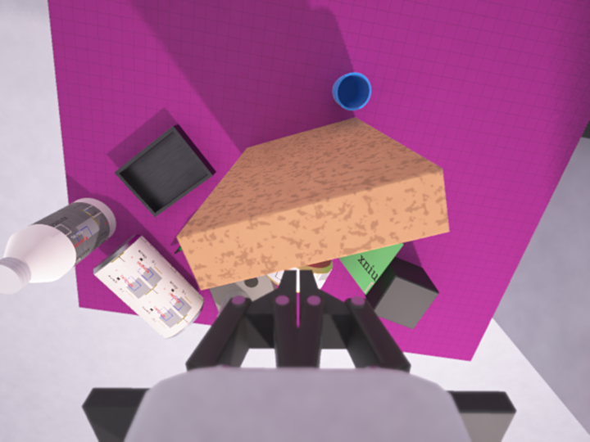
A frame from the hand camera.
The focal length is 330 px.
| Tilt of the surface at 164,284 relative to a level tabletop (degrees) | 58 |
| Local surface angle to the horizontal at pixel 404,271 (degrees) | 90 |
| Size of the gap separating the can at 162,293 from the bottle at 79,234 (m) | 0.015 |
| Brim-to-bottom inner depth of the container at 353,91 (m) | 0.052 |
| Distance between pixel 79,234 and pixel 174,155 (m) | 0.130 |
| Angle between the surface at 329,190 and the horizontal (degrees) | 90 |
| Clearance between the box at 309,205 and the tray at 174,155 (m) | 0.044 |
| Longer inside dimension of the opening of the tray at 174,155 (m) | 0.081 |
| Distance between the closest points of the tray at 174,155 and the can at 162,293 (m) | 0.029 |
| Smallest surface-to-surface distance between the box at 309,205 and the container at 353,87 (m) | 0.013 |
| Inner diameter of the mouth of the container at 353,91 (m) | 0.029 |
